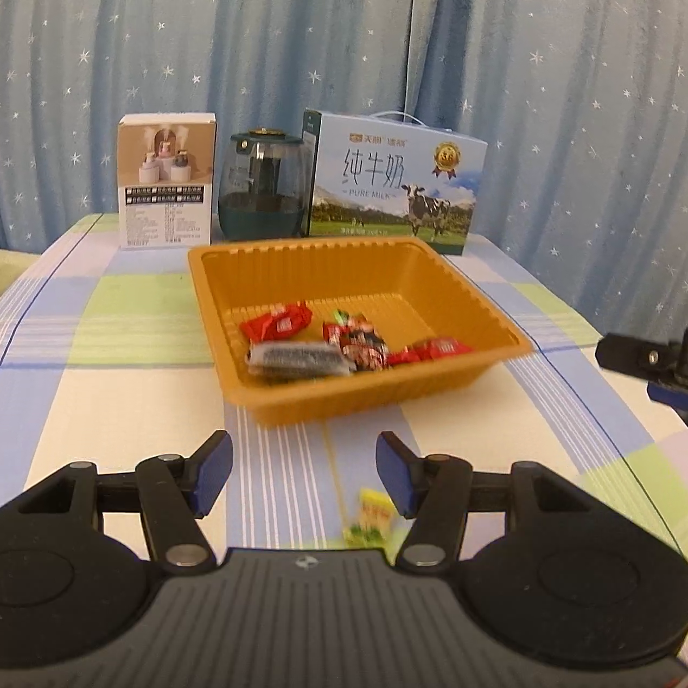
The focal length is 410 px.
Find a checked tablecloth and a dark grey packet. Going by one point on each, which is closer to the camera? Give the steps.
Checked tablecloth: at (110, 333), depth ≈ 36.8 cm
Dark grey packet: at (296, 358), depth ≈ 32.6 cm
Depths: 32.6 < 36.8
Closer: dark grey packet
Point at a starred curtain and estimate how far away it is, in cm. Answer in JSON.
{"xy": [588, 133], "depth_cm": 63.4}
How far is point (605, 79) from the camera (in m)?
0.55
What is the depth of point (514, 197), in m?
0.75
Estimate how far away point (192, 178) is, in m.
0.50
